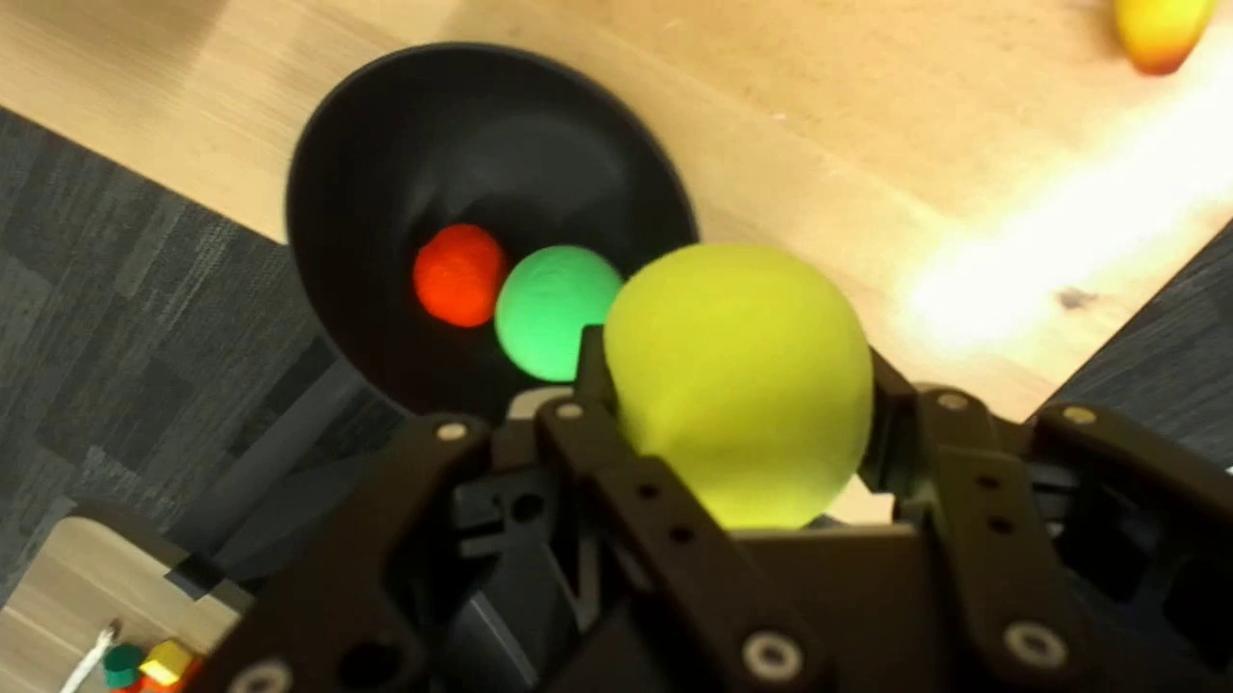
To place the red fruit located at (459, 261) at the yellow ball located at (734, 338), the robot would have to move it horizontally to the right in the image.
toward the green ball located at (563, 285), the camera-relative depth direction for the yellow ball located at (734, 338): farther
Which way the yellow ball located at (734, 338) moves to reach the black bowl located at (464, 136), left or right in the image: left.
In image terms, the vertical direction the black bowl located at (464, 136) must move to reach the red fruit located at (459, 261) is down.
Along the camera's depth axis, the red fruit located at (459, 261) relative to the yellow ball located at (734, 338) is farther.
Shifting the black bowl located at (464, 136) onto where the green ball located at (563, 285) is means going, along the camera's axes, 0.05 m right, 0.07 m down and 0.03 m back.
